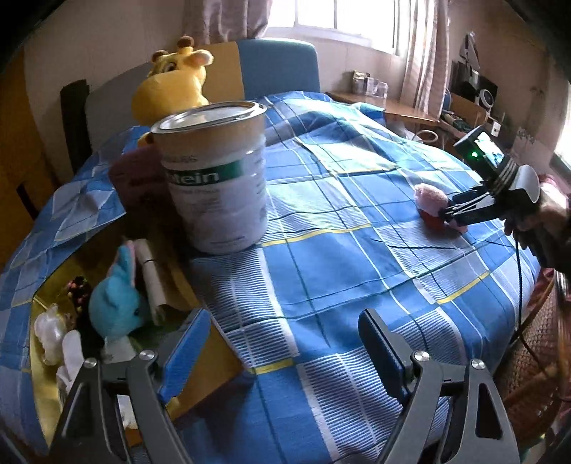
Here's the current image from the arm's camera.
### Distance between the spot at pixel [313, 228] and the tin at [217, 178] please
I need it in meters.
approximately 0.152m

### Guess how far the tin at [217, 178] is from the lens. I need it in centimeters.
approximately 19.5cm

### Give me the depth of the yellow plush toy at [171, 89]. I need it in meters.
approximately 0.188m

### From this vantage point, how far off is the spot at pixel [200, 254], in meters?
approximately 0.266m

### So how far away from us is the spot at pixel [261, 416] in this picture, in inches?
approximately 5.7in

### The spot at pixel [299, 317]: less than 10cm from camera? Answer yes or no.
no

